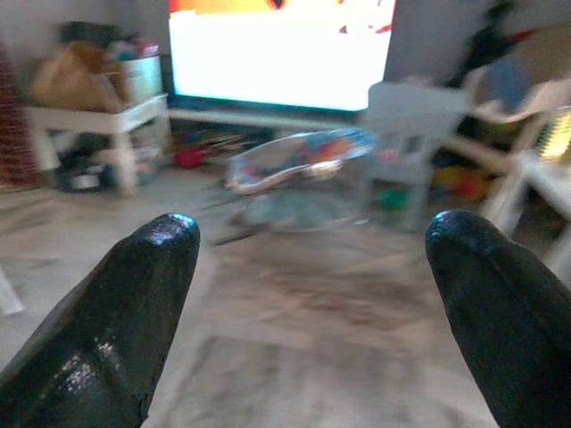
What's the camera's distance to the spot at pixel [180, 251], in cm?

8.6

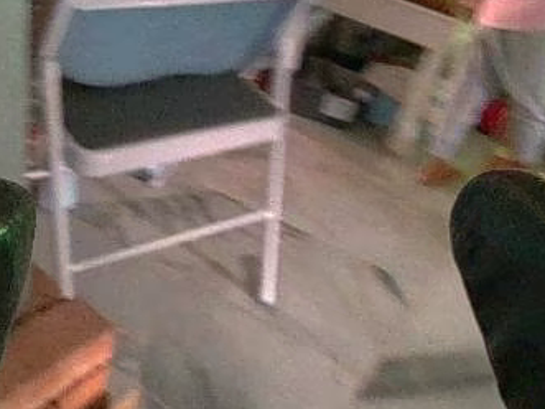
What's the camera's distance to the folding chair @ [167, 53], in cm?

98.6

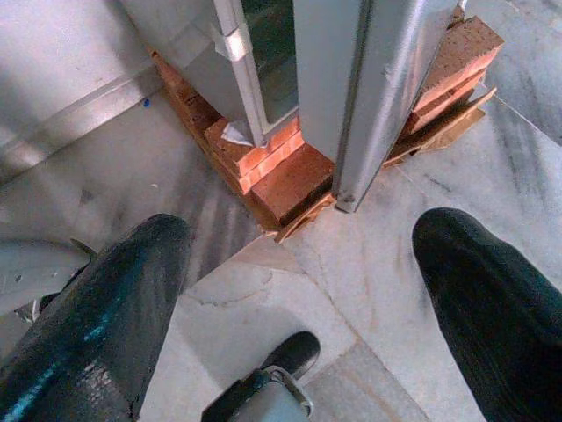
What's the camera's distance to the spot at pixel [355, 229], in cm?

74.3

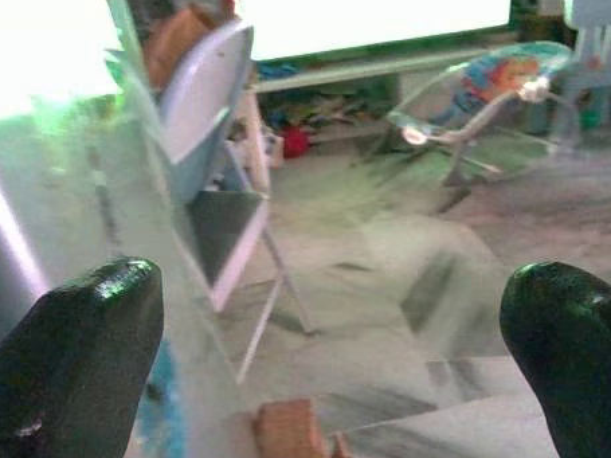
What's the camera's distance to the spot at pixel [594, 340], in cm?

7.6

